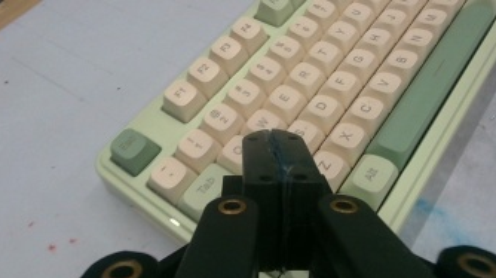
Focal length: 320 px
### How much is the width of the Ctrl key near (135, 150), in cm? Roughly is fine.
Best guess: 2cm.

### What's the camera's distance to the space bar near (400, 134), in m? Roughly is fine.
The depth is 0.15m.

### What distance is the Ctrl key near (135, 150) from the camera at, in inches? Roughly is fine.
Estimated at 6in.

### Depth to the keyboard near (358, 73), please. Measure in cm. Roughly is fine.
It's about 17cm away.

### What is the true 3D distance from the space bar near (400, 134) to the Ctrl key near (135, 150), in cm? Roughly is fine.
I get 12cm.

